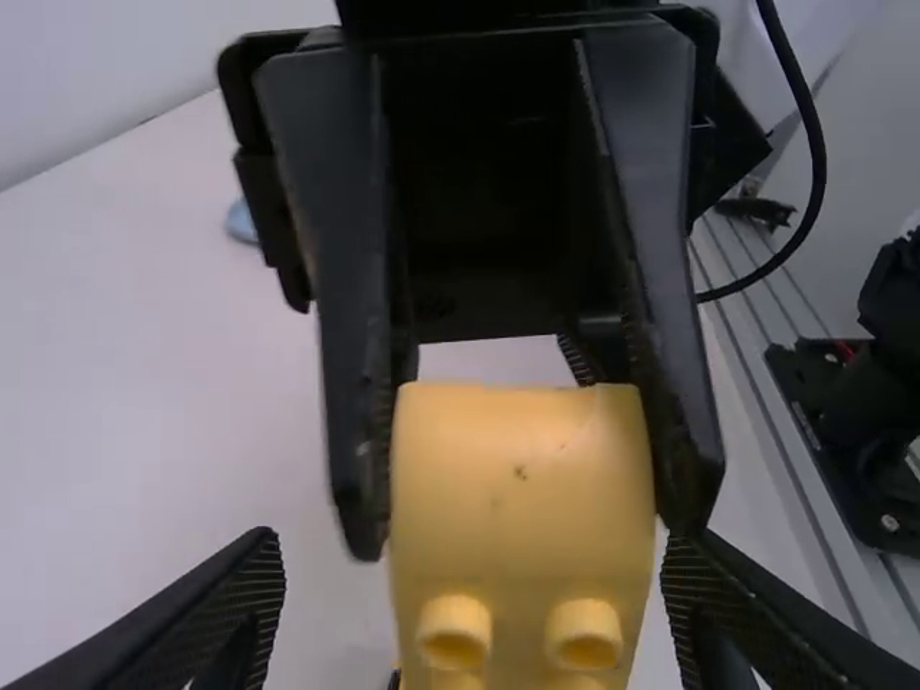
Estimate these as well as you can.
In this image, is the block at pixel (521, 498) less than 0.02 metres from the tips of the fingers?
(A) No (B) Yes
A

